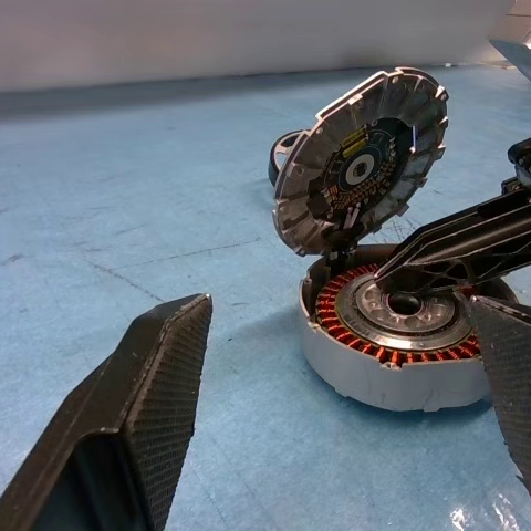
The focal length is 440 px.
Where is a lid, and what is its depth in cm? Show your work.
Location: (352, 172)
Opposite edges: (289, 246), (432, 77)
Size in the image = √((432 - 289)² + (246 - 77)²) = 221 px
True size ≈ 8.8 cm
Distance = focal length × true size / size in the image = 440 × 8.8 / 221 = 17.5 cm
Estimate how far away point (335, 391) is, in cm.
19.7
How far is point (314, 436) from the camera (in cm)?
17.9
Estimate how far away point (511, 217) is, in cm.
16.8
